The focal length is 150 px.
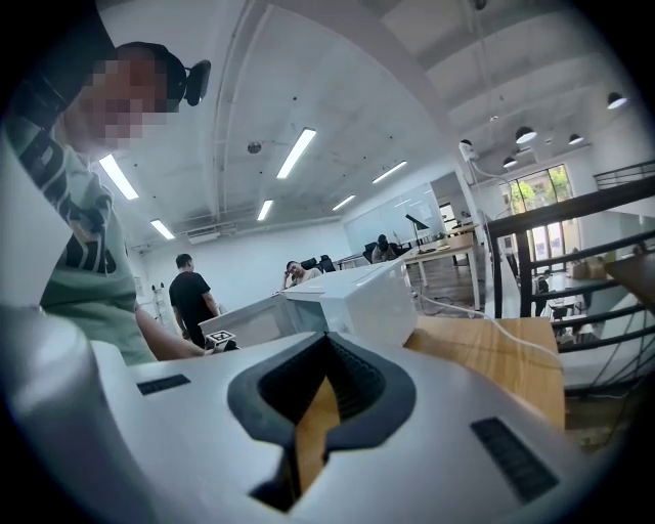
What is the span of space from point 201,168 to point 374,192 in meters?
5.502

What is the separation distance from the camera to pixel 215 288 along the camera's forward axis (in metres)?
4.215

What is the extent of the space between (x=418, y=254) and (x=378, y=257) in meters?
1.093

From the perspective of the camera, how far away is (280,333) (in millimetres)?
626

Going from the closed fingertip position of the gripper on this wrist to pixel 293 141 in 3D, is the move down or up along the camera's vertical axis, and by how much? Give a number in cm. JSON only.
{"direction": "up", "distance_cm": 257.7}

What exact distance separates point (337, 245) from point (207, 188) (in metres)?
4.966

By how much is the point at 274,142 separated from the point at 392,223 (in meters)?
4.558

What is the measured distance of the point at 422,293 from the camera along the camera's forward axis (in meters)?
2.365

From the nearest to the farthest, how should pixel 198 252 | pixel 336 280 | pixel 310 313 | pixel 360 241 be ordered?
pixel 336 280 < pixel 310 313 < pixel 198 252 < pixel 360 241

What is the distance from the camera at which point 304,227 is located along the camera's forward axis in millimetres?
6009

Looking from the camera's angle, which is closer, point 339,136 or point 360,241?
point 339,136

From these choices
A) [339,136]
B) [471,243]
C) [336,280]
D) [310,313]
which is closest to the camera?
[336,280]

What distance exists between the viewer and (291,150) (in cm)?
206.4

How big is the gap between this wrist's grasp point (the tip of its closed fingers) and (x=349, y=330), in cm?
23.1

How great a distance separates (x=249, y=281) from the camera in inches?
187.54

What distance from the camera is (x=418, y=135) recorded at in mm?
3440

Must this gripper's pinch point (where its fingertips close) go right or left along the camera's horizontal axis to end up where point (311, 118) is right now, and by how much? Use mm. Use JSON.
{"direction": "left", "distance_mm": 324}

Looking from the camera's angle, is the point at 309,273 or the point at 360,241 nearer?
the point at 309,273

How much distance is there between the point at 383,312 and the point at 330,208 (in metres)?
6.436

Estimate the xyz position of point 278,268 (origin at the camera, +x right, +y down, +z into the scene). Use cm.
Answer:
(-177.4, 31.9, 530.4)

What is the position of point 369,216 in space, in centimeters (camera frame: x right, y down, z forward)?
(163.0, -172.8, 596.1)

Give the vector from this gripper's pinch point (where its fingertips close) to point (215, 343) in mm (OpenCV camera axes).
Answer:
(-303, 176, 229)

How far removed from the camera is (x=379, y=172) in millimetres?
5045

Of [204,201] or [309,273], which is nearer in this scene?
[309,273]

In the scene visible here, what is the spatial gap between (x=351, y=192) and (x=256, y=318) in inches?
259.25

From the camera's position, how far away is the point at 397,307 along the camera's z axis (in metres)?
0.415

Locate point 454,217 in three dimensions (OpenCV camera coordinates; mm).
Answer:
(4174, -1401, 4225)
